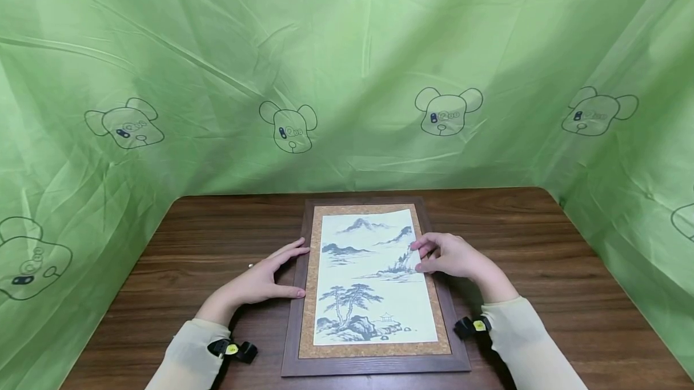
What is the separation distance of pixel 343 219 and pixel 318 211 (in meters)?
0.068

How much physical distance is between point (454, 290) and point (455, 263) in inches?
3.91

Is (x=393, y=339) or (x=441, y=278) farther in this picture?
(x=441, y=278)

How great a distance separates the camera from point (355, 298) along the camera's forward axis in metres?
0.505

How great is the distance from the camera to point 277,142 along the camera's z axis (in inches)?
22.08

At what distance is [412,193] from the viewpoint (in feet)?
2.234

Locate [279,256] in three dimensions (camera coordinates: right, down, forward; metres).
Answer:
(-0.133, 0.135, 0.532)

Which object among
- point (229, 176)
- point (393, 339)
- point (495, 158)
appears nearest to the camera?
point (393, 339)

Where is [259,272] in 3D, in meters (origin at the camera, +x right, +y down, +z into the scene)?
(-0.160, 0.157, 0.492)

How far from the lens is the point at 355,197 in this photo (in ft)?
2.241

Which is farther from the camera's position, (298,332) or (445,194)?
(445,194)

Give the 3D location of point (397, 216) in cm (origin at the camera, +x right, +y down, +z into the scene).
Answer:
(11.9, 5.5, 61.8)

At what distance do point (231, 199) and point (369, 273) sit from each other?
0.435 m

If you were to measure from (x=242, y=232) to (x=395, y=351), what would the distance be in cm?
42.2

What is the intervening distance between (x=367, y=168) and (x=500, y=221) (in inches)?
13.87

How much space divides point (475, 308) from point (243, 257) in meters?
0.487

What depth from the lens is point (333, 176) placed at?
66.9 cm

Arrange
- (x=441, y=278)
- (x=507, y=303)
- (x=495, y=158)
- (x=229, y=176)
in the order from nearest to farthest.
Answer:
(x=507, y=303)
(x=441, y=278)
(x=495, y=158)
(x=229, y=176)

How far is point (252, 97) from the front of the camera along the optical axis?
0.487 metres

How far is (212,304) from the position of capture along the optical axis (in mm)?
438

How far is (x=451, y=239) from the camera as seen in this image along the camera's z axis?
18.68 inches

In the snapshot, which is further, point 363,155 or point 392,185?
point 392,185

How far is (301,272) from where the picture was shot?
1.791ft
